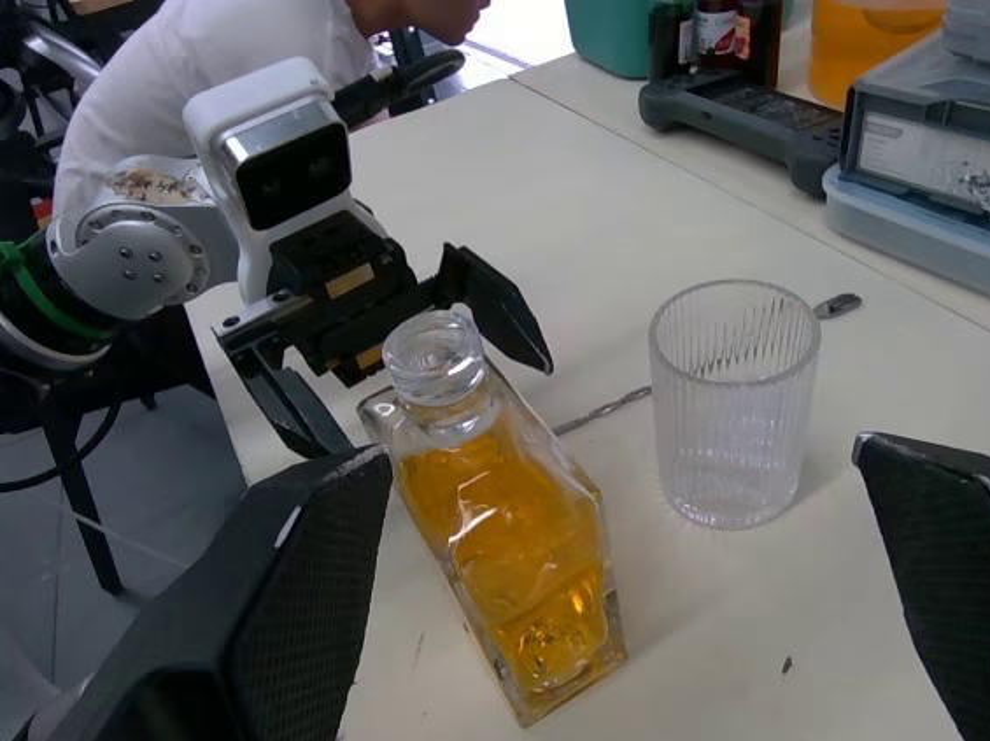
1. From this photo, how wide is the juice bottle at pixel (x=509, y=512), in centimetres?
Maybe 5.1 cm.
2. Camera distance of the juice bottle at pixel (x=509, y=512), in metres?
Somewhere near 0.204 m.
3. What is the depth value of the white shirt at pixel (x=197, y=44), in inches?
Estimated at 29.9 in.
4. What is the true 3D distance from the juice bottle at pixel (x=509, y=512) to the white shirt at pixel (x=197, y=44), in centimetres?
The distance is about 80.8 cm.
